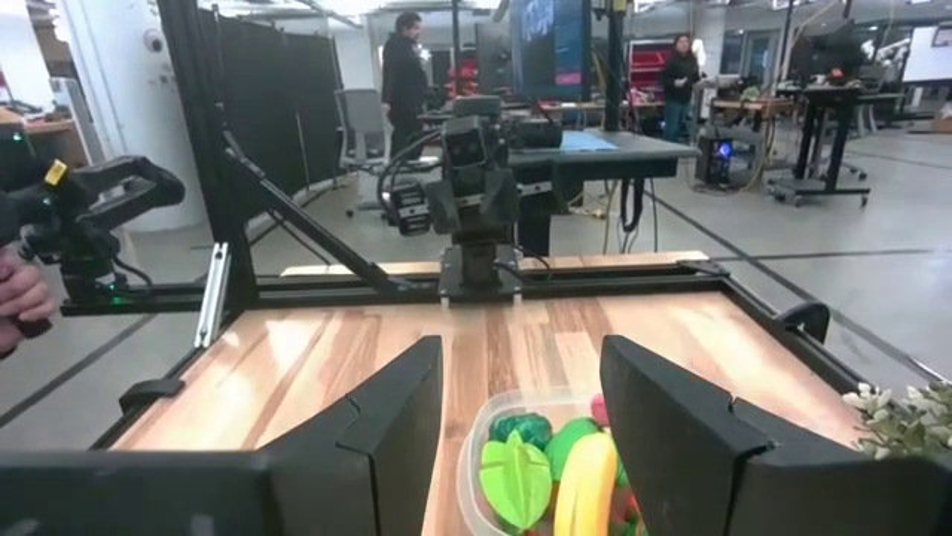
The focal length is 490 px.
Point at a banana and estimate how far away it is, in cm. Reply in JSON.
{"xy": [583, 503], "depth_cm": 30.2}
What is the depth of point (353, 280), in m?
0.768
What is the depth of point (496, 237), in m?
0.715
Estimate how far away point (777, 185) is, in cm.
425.3
